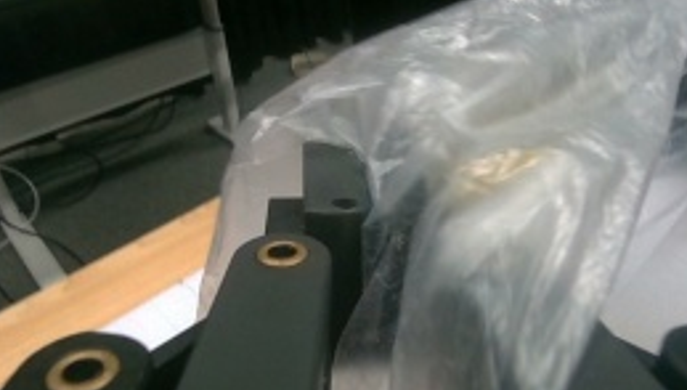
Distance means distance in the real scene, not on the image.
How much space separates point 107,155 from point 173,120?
11.20 inches

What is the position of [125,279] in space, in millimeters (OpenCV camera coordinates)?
(-183, 72, 478)

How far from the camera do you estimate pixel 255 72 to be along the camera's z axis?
2.359 m

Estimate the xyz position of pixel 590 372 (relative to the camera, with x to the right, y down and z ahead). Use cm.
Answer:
(2.6, 1.9, 6.1)

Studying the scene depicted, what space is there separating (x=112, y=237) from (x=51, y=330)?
1.225m

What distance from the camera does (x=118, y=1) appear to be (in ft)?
5.222

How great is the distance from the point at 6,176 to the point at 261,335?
69.40 inches

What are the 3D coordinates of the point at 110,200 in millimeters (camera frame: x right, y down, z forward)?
(-706, 16, 1717)

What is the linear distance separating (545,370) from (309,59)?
2405mm

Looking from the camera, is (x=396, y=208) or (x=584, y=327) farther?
(x=396, y=208)

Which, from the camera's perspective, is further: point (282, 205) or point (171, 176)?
point (171, 176)

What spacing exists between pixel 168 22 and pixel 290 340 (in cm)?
181.4

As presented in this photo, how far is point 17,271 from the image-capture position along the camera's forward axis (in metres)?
1.474

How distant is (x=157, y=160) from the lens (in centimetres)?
188.8

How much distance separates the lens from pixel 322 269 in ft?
0.253

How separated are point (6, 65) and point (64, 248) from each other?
501 mm

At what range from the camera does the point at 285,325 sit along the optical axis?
0.066 meters

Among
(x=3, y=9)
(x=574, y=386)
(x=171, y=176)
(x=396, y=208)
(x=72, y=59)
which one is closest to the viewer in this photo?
(x=574, y=386)

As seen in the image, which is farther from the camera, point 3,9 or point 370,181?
point 3,9

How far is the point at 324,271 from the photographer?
3.03 inches

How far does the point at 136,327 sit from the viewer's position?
1.360 feet

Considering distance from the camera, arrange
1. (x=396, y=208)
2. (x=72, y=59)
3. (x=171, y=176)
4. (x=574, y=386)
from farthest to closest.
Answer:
(x=171, y=176), (x=72, y=59), (x=396, y=208), (x=574, y=386)

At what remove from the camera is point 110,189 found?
5.767ft
